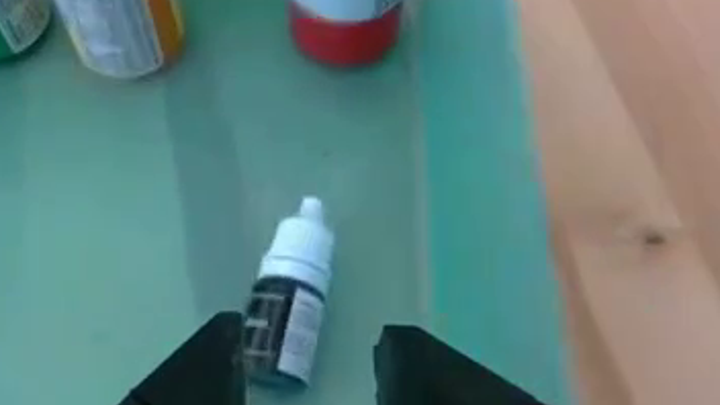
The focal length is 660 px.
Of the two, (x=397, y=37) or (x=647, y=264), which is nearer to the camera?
(x=647, y=264)

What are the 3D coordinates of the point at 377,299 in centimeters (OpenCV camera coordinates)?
(0.4, 2.6, 17.6)

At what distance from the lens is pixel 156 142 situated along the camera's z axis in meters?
0.20

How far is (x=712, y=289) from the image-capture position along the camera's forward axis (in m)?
0.18

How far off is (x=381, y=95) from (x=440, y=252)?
2.15 inches

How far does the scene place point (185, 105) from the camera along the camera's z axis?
20.2cm

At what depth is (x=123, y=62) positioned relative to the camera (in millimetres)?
192

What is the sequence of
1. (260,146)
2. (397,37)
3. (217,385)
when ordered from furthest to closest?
(397,37)
(260,146)
(217,385)

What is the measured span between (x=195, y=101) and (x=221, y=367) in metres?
0.14

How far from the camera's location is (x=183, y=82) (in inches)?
8.11

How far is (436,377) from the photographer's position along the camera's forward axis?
0.276 feet

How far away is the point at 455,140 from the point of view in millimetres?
202

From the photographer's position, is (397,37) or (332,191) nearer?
(332,191)

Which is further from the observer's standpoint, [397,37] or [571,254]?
[397,37]

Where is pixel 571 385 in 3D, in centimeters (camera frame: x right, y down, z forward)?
(5.1, 4.5, 16.9)

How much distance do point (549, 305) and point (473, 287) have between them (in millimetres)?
19

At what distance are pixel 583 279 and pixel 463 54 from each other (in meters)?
0.08

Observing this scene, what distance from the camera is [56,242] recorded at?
17.7cm

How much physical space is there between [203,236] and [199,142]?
32mm

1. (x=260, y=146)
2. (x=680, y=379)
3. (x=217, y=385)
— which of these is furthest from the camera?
(x=260, y=146)

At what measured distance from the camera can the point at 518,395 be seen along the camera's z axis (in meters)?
0.08

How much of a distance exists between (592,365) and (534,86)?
3.37 inches

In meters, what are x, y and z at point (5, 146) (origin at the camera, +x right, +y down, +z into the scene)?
(-0.109, -0.018, 0.190)
